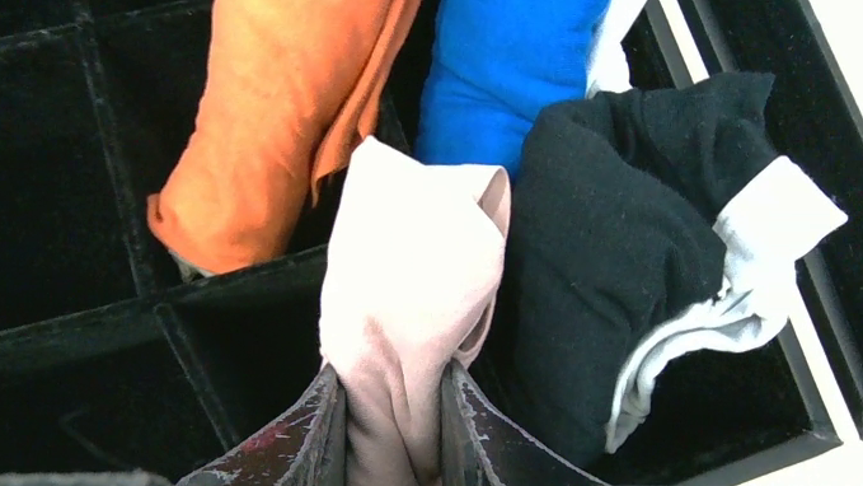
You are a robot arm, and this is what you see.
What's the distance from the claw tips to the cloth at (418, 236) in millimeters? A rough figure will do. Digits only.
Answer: 42
